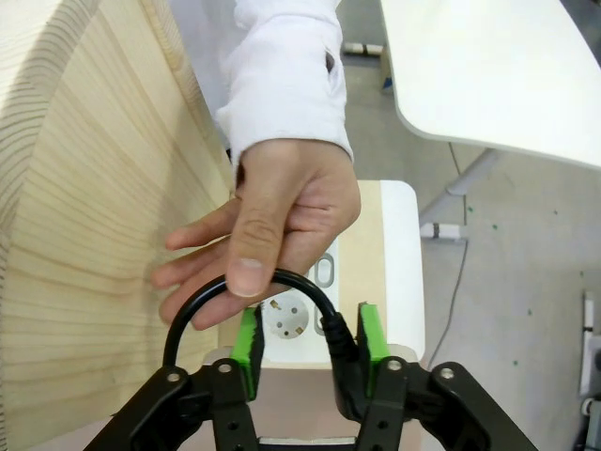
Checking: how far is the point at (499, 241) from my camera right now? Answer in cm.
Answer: Around 131.2 cm.
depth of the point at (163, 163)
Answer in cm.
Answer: Around 18.0 cm.
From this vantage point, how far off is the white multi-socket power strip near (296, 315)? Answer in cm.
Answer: Around 29.0 cm.
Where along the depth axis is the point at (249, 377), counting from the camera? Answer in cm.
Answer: Around 10.7 cm.
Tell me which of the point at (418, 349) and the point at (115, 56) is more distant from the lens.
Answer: The point at (418, 349).
